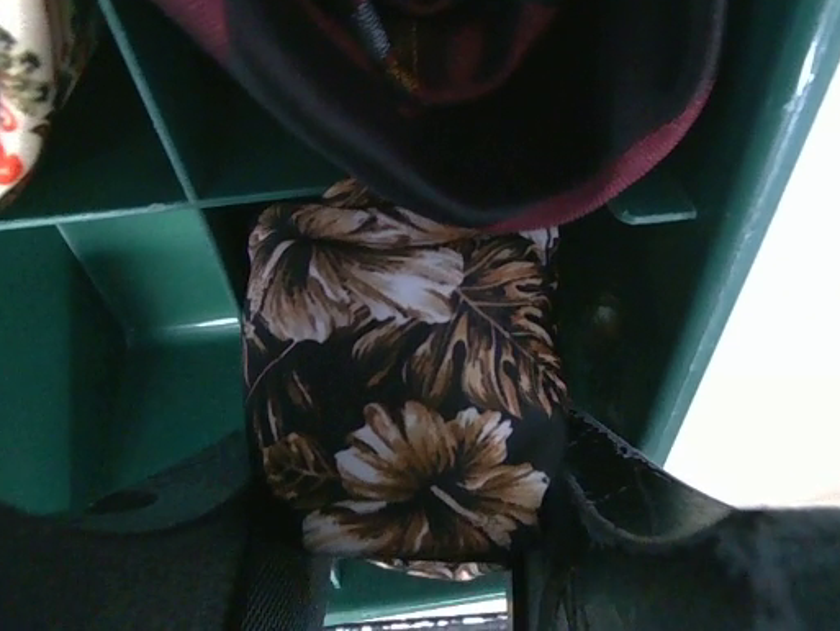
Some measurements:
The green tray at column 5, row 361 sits 87 mm from the gripper's fingertips.
